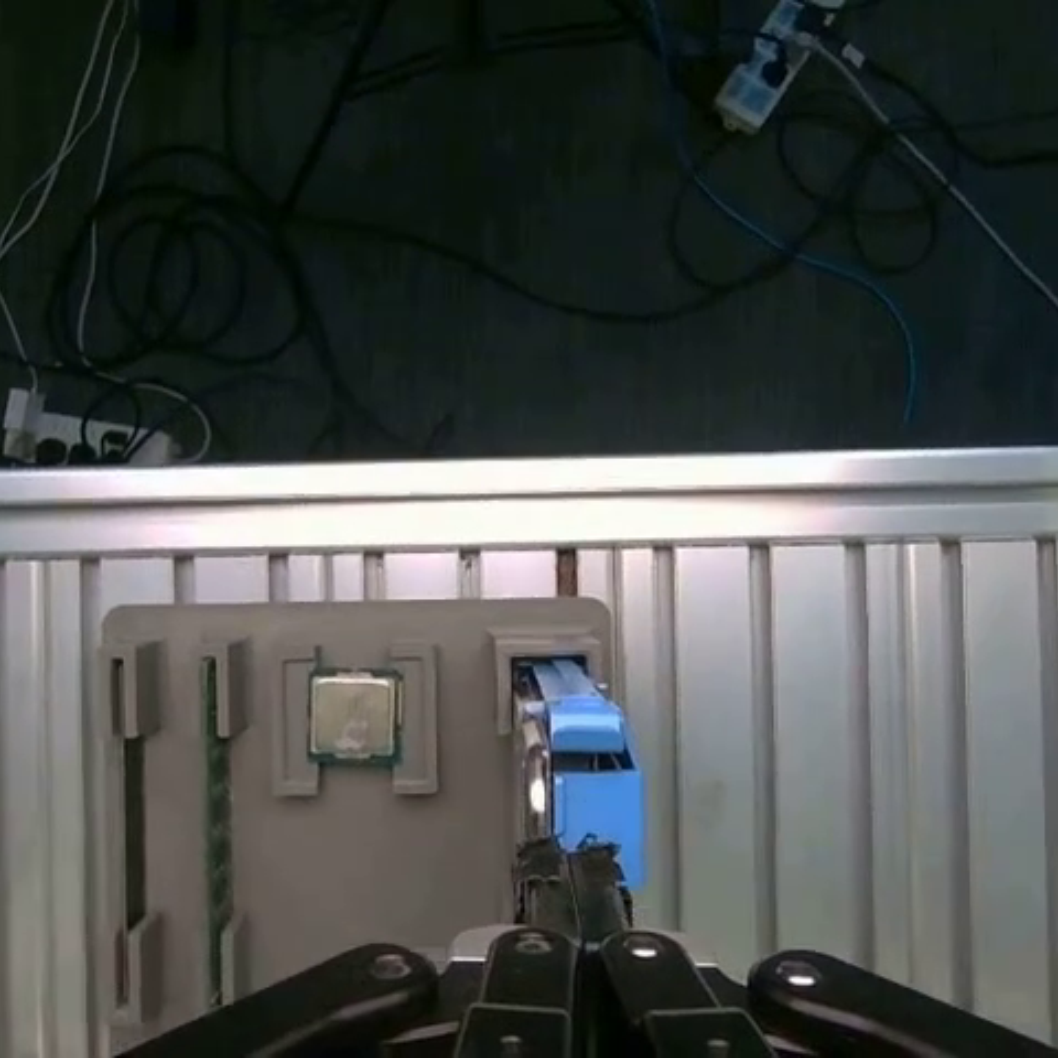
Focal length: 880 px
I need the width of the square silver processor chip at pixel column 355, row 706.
3.4 centimetres
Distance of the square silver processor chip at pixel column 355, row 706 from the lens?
33.8 centimetres
